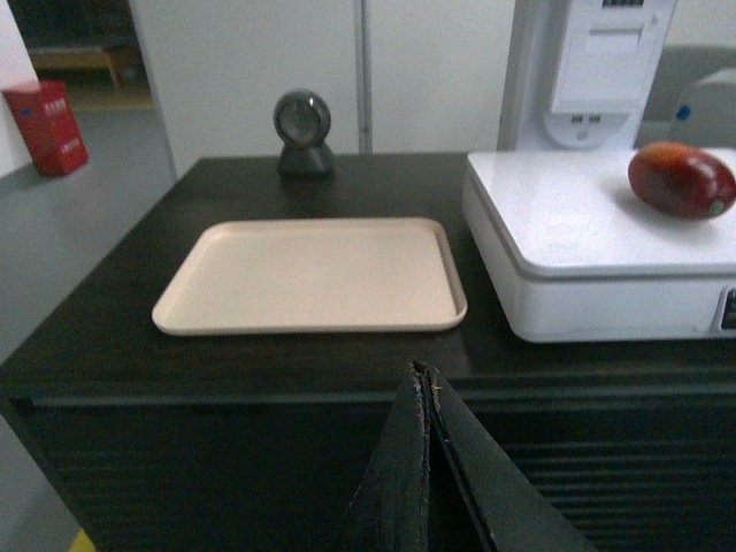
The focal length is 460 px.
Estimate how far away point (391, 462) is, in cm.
7.1
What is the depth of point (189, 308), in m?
0.465
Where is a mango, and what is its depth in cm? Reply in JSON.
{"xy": [681, 179], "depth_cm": 39.0}
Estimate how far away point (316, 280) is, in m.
0.510
